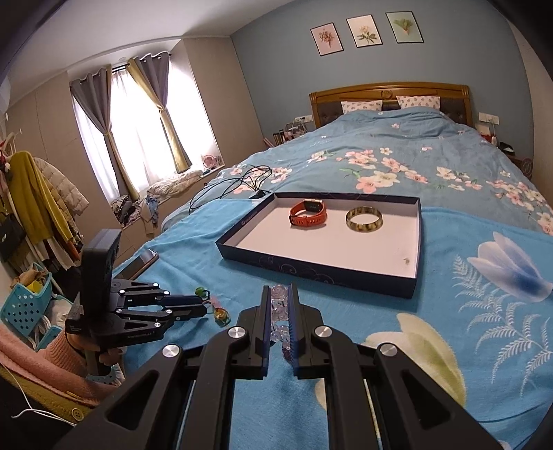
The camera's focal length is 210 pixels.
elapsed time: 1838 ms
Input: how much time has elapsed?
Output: 1838 ms have elapsed.
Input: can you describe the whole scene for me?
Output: a black gripper reaches over a bed covered in blue floral bedding, where an open box with a white inside holds a red watch-like band and a gold ring-shaped item. another black gripper device is held by a hand on the left. behind the bed there's a wooden headboard, three framed plant prints on a grey wall and a bright window with grey curtains.
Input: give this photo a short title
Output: gripper over a bedroom bed
Input: checking depth order, the spot at column 227, row 188 or the spot at column 283, row 89 nearer the camera?
Output: Closer: the spot at column 227, row 188
Input: Depth to the spot at column 434, row 260, please. Round it.
Output: It's 22 cm away.
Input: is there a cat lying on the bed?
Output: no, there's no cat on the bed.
Input: Depth comparison between the phone at pixel column 142, row 263 and the dark blue box tray at pixel column 311, row 272: which is farther?
Output: Looks like the phone.
